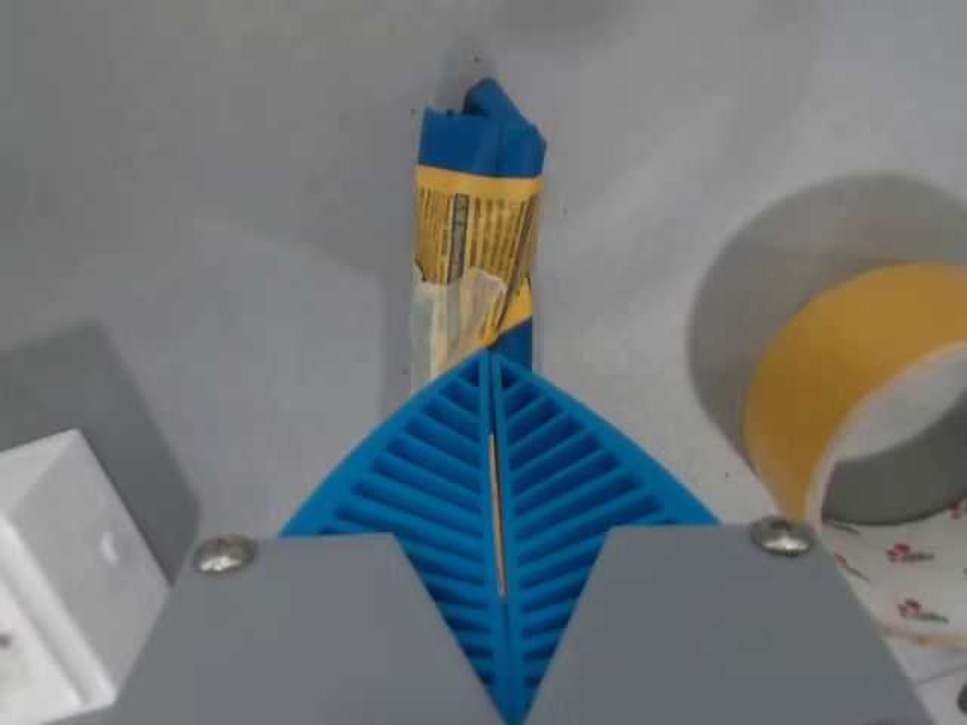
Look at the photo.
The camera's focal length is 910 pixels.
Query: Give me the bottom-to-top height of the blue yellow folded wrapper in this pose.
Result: 37 mm.
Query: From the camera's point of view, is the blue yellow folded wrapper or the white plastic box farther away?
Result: The white plastic box.
